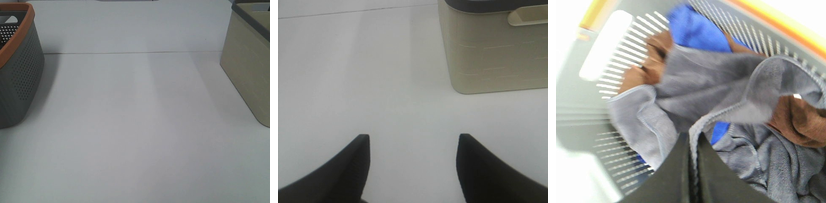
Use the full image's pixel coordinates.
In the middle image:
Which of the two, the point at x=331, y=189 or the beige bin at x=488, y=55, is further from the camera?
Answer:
The beige bin at x=488, y=55 is deeper.
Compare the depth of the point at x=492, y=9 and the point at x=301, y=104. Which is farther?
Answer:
Farther: the point at x=301, y=104
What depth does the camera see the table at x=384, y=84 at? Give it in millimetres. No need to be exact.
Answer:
It's 429 millimeters away.
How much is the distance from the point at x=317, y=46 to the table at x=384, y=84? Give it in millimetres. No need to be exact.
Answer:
My estimate is 227 millimeters.
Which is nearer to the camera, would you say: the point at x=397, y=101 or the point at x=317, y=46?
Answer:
The point at x=397, y=101 is in front.
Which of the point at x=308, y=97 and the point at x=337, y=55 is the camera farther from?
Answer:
The point at x=337, y=55 lies farther out.
